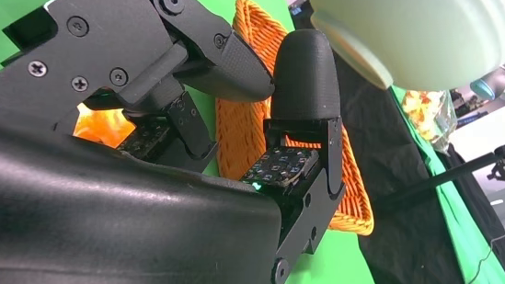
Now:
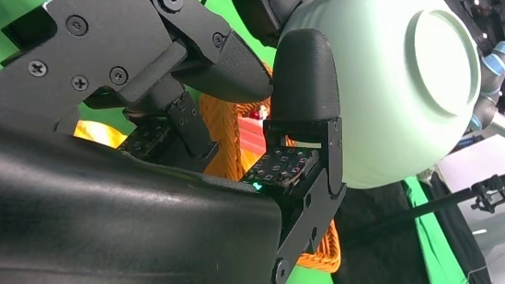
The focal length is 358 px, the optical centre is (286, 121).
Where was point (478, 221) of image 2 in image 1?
[495, 192]
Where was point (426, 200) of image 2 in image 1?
[444, 169]
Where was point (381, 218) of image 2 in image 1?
[400, 189]
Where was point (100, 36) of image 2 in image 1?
on the gripper
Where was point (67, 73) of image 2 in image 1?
on the gripper
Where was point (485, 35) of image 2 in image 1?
hidden
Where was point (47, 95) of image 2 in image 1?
on the gripper
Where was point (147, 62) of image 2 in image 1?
on the gripper
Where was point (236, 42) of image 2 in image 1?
on the gripper
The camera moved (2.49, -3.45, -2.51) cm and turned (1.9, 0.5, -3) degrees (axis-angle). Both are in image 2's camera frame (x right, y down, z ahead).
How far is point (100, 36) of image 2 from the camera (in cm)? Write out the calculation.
Match in image 1: it moves with the camera, so can't triangulate
Estimated depth ~ 6.7 cm
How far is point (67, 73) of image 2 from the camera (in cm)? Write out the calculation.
Match in image 1: it moves with the camera, so can't triangulate
Estimated depth ~ 6.2 cm
